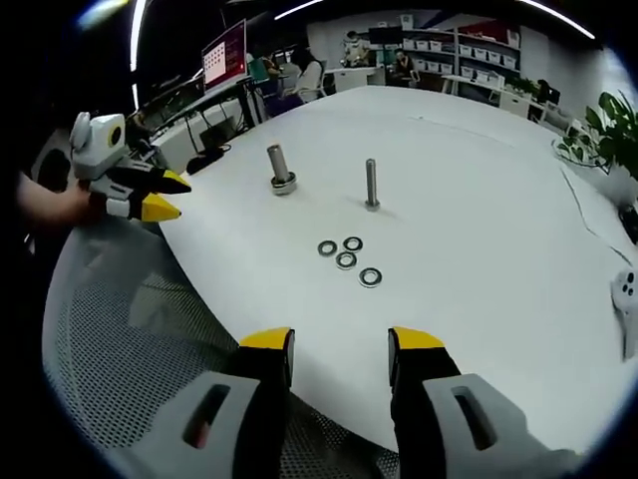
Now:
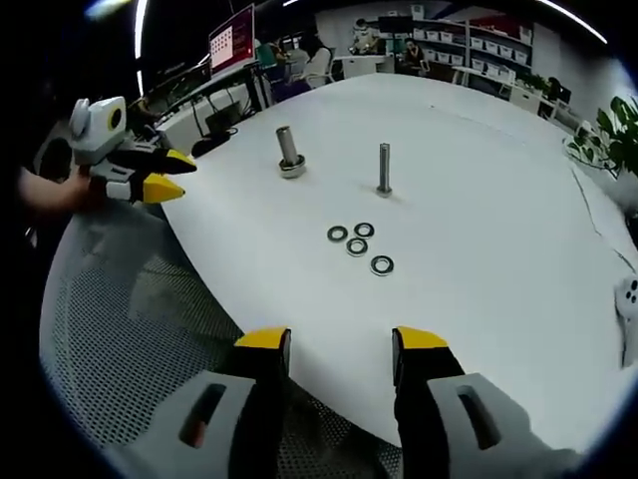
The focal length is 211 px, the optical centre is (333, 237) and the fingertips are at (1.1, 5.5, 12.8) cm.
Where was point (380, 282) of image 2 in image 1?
[369, 294]
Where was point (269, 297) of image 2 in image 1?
[264, 310]
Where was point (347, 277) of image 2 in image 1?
[337, 290]
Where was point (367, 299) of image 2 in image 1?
[357, 310]
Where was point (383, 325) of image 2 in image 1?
[375, 334]
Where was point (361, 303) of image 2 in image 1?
[352, 314]
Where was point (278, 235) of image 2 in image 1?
[271, 250]
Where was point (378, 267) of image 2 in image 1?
[366, 279]
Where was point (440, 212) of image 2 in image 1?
[427, 222]
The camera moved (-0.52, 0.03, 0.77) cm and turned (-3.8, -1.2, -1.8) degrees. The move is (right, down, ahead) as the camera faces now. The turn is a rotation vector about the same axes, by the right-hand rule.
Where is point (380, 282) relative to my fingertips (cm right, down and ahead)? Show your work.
Same point in image 1: (369, 294)
Lens distortion: small
With the camera's turn undone = (369, 294) rotated by (3.8, 1.2, 1.8) degrees = (371, 281)
Parallax in x = 371 - 380 = -9 px, too small to triangulate
Estimated depth ~ 16.2 cm
Right of the camera ~ 3.7 cm
Down from the camera ~ 3.6 cm
Offset = (right, down, depth) - fingertips = (3.7, 3.6, 16.2) - (1.1, 5.5, 12.8) = (2.6, -1.9, 3.4) cm
Would closing now pinch that exact spot? no
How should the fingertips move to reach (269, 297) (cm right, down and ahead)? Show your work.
Same point in image 1: (264, 310)
Lens distortion: small
With the camera's turn undone = (264, 310) rotated by (3.8, 1.2, 1.8) degrees = (268, 292)
Parallax in y = 292 - 297 = -5 px, too small to triangulate
Estimated depth ~ 16.7 cm
Right of the camera ~ -5.4 cm
Down from the camera ~ 5.1 cm
Offset = (right, down, depth) - fingertips = (-5.4, 5.1, 16.7) - (1.1, 5.5, 12.8) = (-6.5, -0.4, 3.9) cm
Would closing now pinch that exact spot? no
